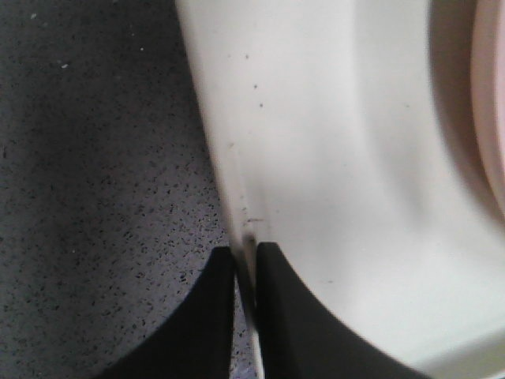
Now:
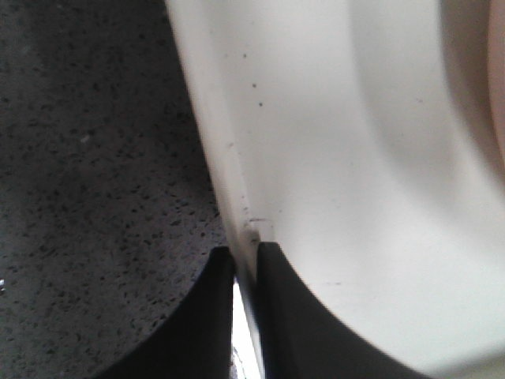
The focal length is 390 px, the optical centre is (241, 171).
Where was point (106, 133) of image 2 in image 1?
[77, 66]
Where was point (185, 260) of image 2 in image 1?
[123, 144]
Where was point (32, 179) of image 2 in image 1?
[31, 90]
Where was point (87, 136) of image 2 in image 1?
[66, 67]
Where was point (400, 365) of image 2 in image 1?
on the gripper
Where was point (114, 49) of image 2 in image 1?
[85, 20]
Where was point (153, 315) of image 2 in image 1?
[101, 179]
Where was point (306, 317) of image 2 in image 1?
on the gripper
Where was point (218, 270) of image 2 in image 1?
on the gripper
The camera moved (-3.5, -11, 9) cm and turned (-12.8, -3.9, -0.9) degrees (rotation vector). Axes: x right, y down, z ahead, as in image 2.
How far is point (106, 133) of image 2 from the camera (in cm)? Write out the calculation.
Same point in image 1: (77, 66)
Lens distortion: small
Without the rotation = (77, 66) rotated by (12.8, 3.9, 0.9) degrees = (97, -33)
Parallax in y = -33 - 133 = -166 px
Pixels from centre = -33 - 171 = -204 px
Depth = (focal length × move down - pixels from centre × move ahead) / parallax = (390 × (-11) - (-204) × 9) / (-166) = (-4290 - (-1836)) / (-166) = -2454 / (-166) = 14.8 cm
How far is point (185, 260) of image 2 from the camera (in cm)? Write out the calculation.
Same point in image 1: (123, 144)
Lens distortion: small
Without the rotation = (123, 144) rotated by (12.8, 3.9, 0.9) degrees = (148, 53)
Parallax in y = 53 - 260 = -207 px
Pixels from centre = 53 - 171 = -118 px
Depth = (focal length × move down - pixels from centre × move ahead) / parallax = (390 × (-11) - (-118) × 9) / (-207) = (-4290 - (-1062)) / (-207) = -3228 / (-207) = 15.6 cm
